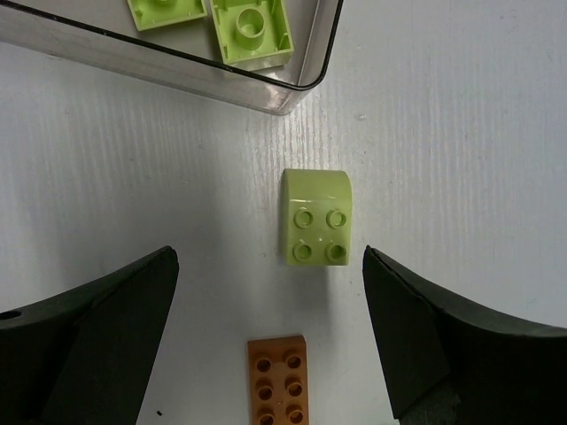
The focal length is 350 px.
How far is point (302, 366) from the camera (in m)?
0.19
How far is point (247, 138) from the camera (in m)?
0.18
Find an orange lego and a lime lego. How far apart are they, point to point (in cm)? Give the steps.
Orange lego: at (279, 382), depth ≈ 18.7 cm
Lime lego: at (318, 217), depth ≈ 16.8 cm
Difference across the image ≈ 9.1 cm
Depth difference = 18.7 - 16.8 = 1.9 cm
Distance = √(difference across the image² + depth difference²) = √(9.1² + 1.9²) = 9.3 cm
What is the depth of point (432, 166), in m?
0.19
